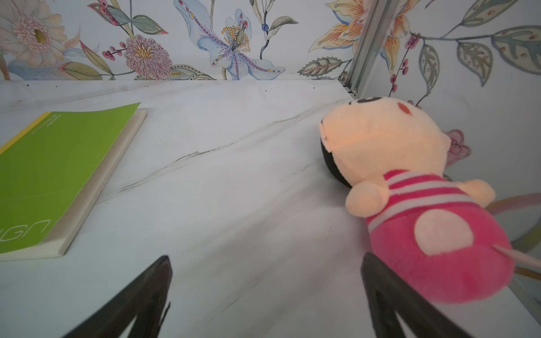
[request] closest to cam between pixel (x=359, y=23) and pixel (x=133, y=215)?
[reply] Pixel (x=133, y=215).
[request] What distance separates pixel (x=255, y=100) from the camera?
[reply] 14.2 inches.
[request] the depth at pixel (x=311, y=292)?
[reply] 6.0 inches.
[request] Could you tell me how far apart pixel (x=133, y=215) and pixel (x=359, y=23) really are?
[reply] 19.6 inches.
[request] distance from camera to pixel (x=456, y=261)?
[reply] 4.6 inches.
[request] Depth of pixel (x=209, y=164) from the viewer?
[reply] 9.4 inches.
[request] How much distance separates the camera from pixel (x=42, y=73)?
[reply] 15.5 inches.
[request] how far away is pixel (x=311, y=292) from pixel (x=209, y=164)
[reply] 6.7 inches.
